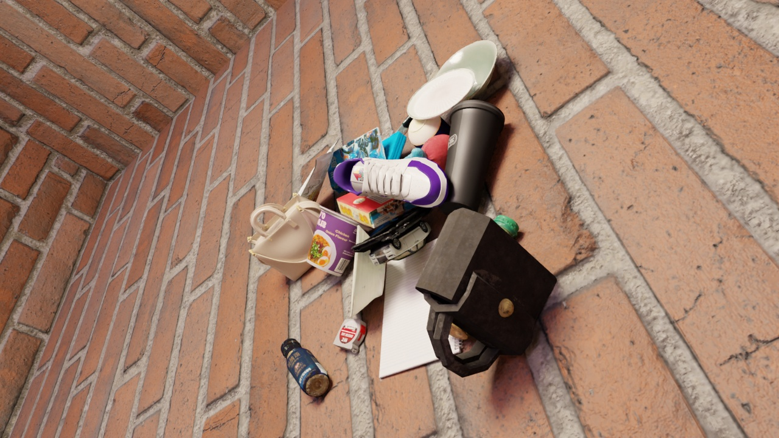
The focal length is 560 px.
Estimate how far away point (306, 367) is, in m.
1.070
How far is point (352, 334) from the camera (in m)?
1.062
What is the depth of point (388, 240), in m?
0.995
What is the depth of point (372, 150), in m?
1.266
